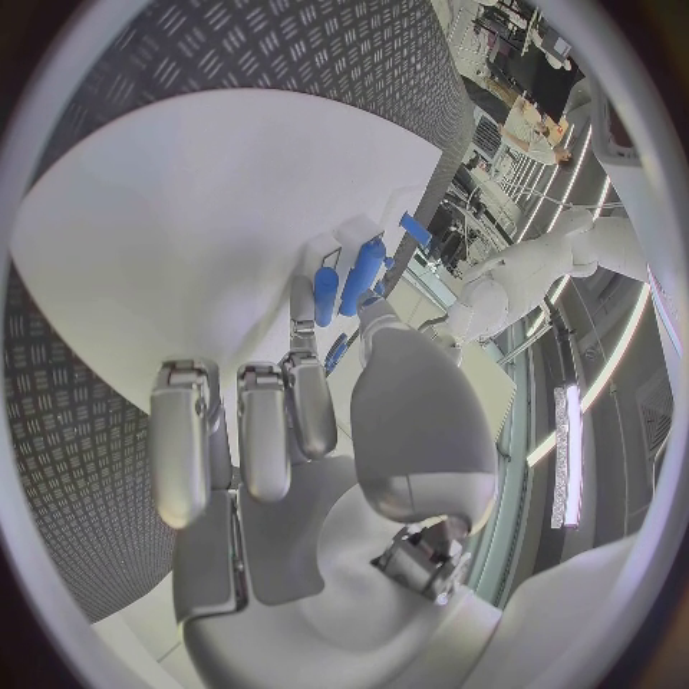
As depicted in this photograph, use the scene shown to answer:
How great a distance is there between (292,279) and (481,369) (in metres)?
1.38

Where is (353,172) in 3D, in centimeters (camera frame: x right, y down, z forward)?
(1.0, -8.4, 10.0)

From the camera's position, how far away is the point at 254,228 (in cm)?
7.1

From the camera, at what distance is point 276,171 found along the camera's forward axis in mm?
62

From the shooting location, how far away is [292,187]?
0.07 meters

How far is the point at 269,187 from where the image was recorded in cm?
6.4

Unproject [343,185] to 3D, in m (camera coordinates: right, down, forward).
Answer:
(0.004, -0.076, 0.101)

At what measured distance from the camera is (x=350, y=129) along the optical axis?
0.07 m

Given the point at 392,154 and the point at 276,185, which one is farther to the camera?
the point at 392,154

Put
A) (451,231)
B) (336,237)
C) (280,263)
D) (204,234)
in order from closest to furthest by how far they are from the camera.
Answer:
(204,234)
(280,263)
(336,237)
(451,231)

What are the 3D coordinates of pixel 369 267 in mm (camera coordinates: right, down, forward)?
(24, -46, 141)

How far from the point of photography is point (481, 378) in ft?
3.50

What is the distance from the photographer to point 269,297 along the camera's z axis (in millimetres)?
109

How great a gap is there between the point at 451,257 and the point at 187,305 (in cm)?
190.4

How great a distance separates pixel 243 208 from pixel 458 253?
6.226 feet

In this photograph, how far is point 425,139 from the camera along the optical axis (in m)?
0.15

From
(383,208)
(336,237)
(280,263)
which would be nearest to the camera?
(280,263)

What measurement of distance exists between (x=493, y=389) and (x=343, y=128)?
1.47m

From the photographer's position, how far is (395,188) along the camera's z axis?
6.36 inches

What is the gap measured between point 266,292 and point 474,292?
1.126 ft

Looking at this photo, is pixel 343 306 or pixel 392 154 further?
pixel 343 306

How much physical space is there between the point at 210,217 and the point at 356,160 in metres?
0.09

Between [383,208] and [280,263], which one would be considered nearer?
[280,263]
